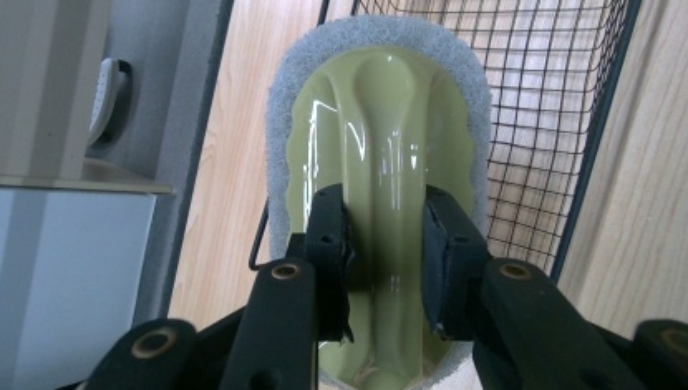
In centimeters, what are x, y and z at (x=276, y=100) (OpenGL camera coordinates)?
(-2.3, 3.2, -12.3)

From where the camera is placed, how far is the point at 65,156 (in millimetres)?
1067

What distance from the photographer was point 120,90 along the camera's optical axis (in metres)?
1.548

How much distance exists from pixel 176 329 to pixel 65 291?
141.3 cm

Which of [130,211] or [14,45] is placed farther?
[130,211]

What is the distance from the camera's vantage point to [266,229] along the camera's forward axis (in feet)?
1.169

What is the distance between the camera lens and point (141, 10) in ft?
4.905

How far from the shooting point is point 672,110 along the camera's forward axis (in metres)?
0.204

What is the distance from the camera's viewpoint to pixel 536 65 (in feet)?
0.788

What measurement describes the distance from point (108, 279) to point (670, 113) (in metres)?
1.490

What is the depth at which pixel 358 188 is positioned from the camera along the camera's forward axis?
9.1 cm

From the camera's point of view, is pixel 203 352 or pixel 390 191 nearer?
pixel 203 352

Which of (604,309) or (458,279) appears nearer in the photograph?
(458,279)

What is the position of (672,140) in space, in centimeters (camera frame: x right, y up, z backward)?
(18.7, 3.1, -20.3)

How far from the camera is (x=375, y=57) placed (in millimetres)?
92

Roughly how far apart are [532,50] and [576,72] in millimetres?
31

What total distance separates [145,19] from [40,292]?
1.104m

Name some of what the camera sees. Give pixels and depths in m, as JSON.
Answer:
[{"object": "pale green scrubber", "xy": [382, 161], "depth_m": 0.091}]
